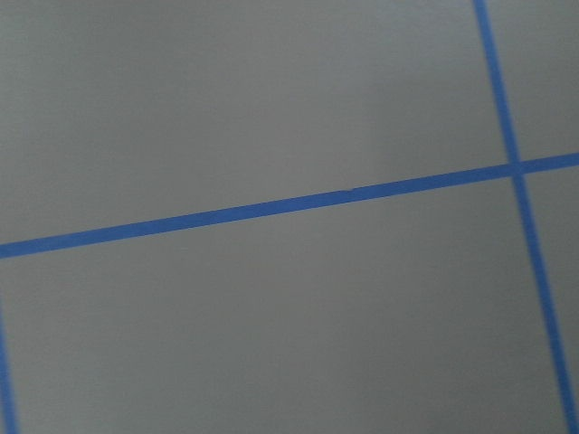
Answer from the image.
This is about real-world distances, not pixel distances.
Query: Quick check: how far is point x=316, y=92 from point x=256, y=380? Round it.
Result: ~9 inches.
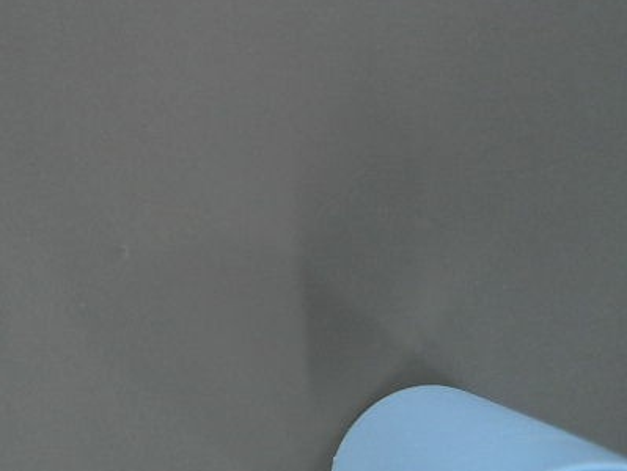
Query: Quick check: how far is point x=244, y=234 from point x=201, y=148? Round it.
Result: ~1 inch.
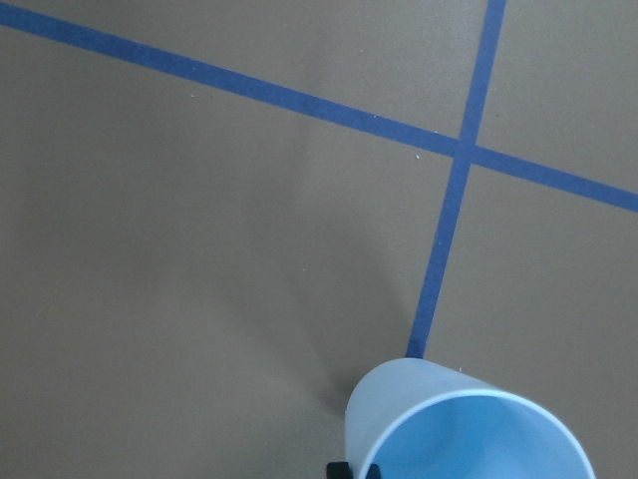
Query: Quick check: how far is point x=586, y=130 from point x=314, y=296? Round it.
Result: ~7 inches.
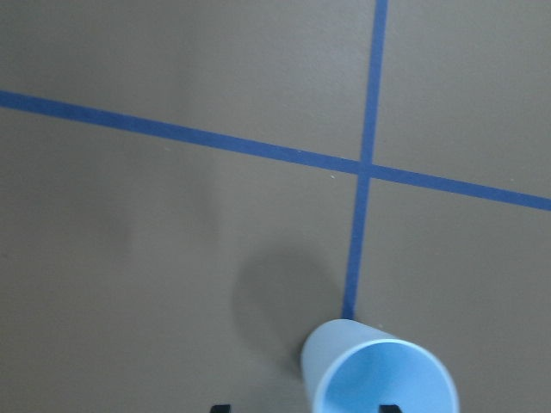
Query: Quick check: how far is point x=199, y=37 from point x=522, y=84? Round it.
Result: ~10 inches.
